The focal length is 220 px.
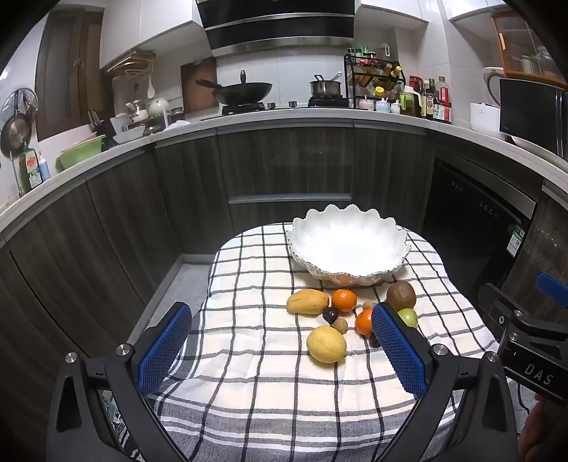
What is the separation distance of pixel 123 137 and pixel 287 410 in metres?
1.245

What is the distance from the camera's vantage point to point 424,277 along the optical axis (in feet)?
1.401

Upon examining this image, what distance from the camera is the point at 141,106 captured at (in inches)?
45.04

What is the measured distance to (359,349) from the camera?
0.312 meters

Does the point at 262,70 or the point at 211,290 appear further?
the point at 262,70

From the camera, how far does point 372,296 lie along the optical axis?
40.6cm

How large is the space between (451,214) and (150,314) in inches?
58.32

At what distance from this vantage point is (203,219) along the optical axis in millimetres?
1116

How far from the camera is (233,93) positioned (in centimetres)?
89.6

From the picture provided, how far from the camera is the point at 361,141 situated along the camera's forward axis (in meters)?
0.826

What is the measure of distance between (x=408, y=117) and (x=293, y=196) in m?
0.653

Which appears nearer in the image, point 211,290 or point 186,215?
point 211,290

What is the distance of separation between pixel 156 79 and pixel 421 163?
1.805 metres

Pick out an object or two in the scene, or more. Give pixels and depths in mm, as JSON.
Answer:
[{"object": "lemon", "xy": [326, 344], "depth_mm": 281}, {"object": "mango", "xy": [307, 301], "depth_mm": 376}]

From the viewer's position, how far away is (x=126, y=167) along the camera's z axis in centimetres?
75.8

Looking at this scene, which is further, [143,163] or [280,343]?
[143,163]

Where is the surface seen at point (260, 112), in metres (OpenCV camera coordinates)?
(-0.086, -0.527, 0.783)

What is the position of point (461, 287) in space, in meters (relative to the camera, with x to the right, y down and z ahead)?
(0.713, 0.183, 0.631)
